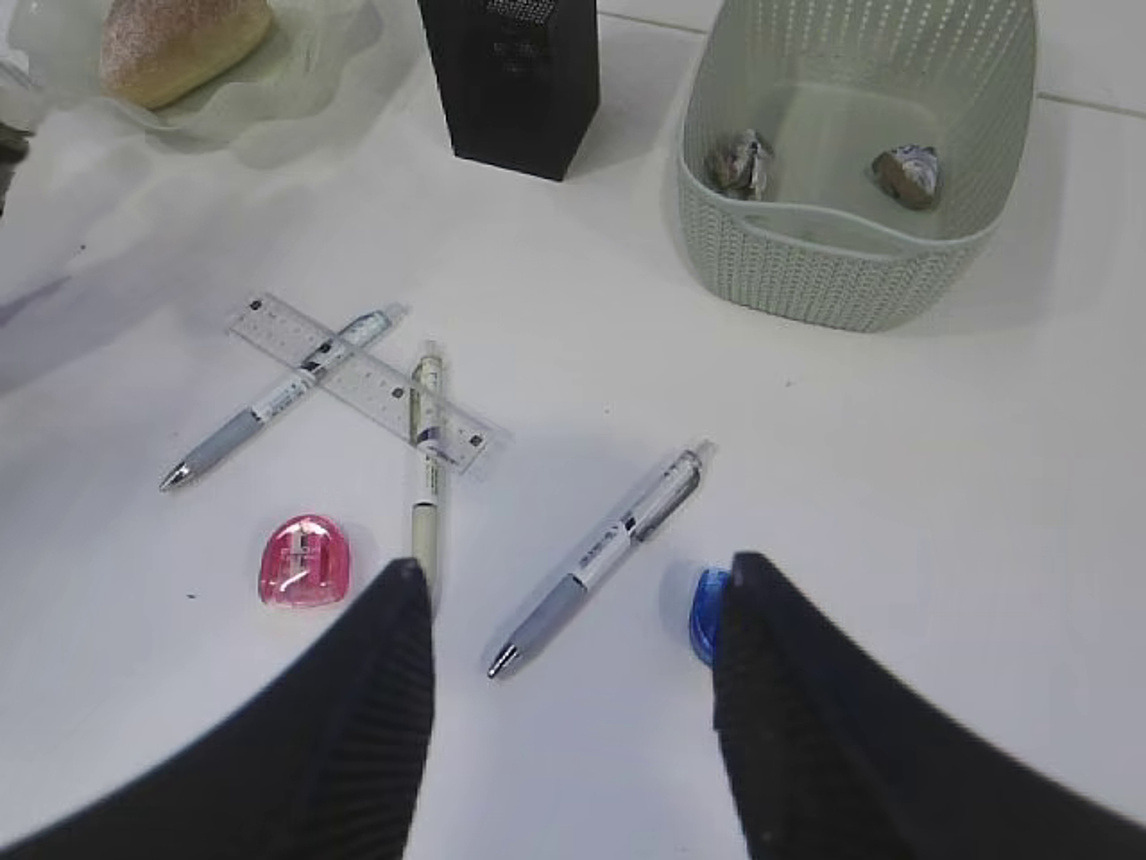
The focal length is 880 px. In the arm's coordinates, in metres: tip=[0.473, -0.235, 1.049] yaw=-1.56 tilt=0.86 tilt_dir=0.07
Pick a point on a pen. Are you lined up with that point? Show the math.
Pen: pixel (677, 482)
Going straight down, the gripper lands at: (598, 727)
Gap right in the image: about 0.040 m
Gap up in the image: about 0.107 m
Image right, in the arm's axes = (cos(yaw), sin(yaw)) = (cos(-1.56), sin(-1.56)) = (0.011, -1.000)
Image up, in the arm's axes = (-sin(yaw), cos(yaw)) = (1.000, 0.011)
Move = gap right * image right + gap up * image up = 0.040 * (0.011, -1.000) + 0.107 * (1.000, 0.011) = (0.107, -0.039) m
New position = tip + move = (0.473, -0.235) + (0.107, -0.039) = (0.580, -0.274) m
Distance to move = sqrt(0.107^2 + (-0.039)^2) = 0.114 m
Lined up (within 0.02 m)? 0.114 >= 0.02, so no
